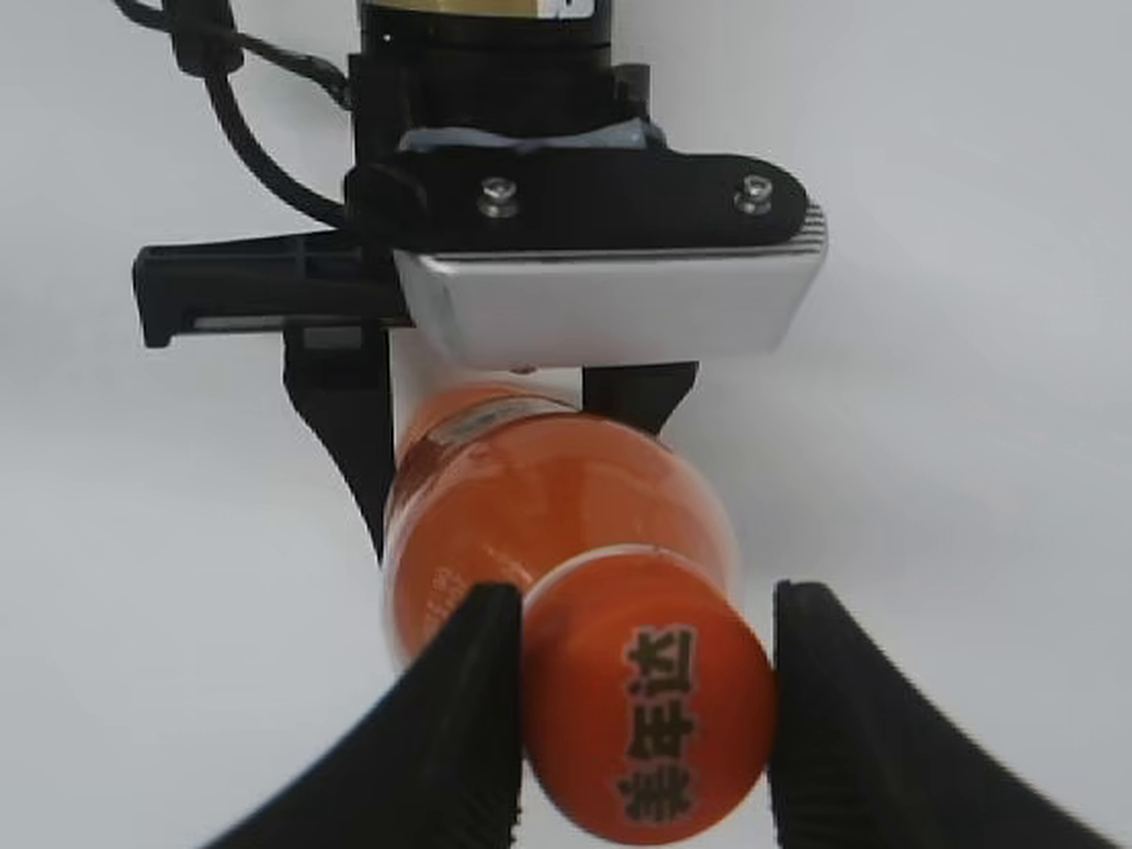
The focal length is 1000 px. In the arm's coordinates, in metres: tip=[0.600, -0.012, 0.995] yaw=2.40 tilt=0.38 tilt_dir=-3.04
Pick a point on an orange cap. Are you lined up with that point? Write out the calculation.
Orange cap: pixel (653, 700)
Going straight down, the gripper lands at: (650, 665)
Offset right in the image ≈ -0.003 m
Offset up in the image ≈ 0.002 m
Image right, in the arm's axes = (cos(yaw), sin(yaw)) = (cos(2.40), sin(2.40)) = (-0.737, 0.675)
Image up, in the arm's axes = (-sin(yaw), cos(yaw)) = (-0.675, -0.737)
Move = offset right × image right + offset up × image up = -0.003 × (-0.737, 0.675) + 0.002 × (-0.675, -0.737) = (0.001, -0.003) m
New position = tip + move = (0.600, -0.012) + (0.001, -0.003) = (0.601, -0.015) m
Length of the move = √(0.001² + (-0.003)²) = 0.003 m
Lined up (within 0.02 m)? 0.003 < 0.02, so yes
